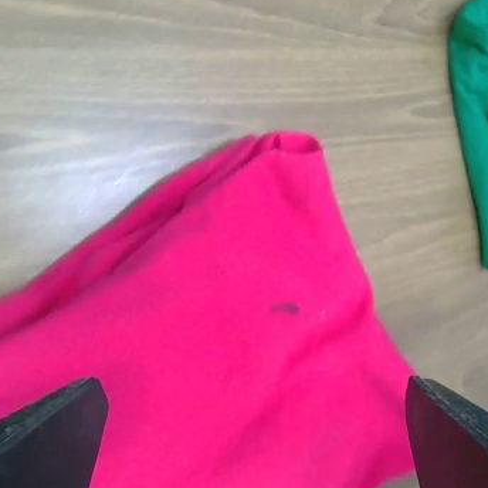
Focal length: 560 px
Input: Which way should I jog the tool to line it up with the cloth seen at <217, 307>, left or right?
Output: left
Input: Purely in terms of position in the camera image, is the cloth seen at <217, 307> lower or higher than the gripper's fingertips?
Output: higher
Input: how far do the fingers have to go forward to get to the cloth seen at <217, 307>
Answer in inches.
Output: 4.1
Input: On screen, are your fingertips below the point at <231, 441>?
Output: no
